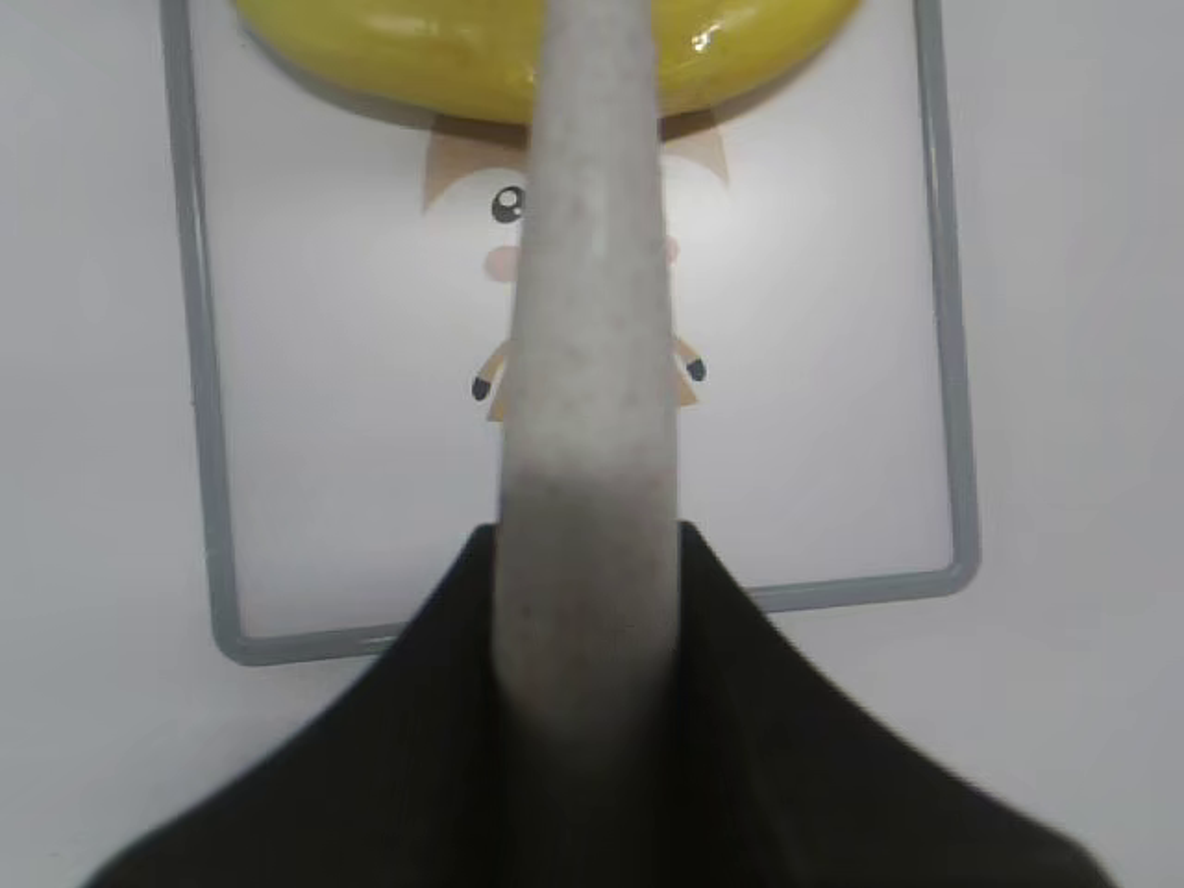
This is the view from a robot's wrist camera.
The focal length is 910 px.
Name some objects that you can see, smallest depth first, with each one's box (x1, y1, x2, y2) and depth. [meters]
yellow banana: [235, 0, 858, 122]; 0.234 m
white board with gray frame: [161, 0, 979, 664]; 0.262 m

